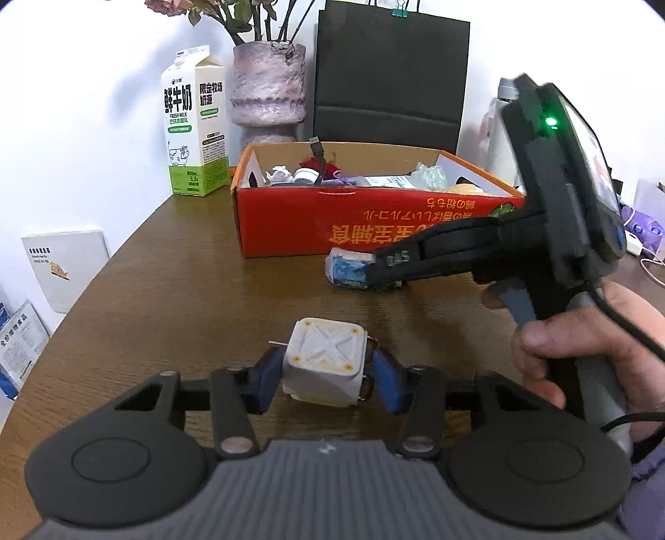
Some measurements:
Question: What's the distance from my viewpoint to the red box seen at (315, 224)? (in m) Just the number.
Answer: 0.275

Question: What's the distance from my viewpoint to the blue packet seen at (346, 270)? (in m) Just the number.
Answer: 0.247

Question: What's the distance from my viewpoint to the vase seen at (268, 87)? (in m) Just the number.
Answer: 0.404

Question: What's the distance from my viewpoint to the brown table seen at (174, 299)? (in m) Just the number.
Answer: 0.233

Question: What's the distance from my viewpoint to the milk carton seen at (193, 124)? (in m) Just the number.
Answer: 0.358

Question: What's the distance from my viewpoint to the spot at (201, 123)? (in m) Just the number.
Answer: 0.365

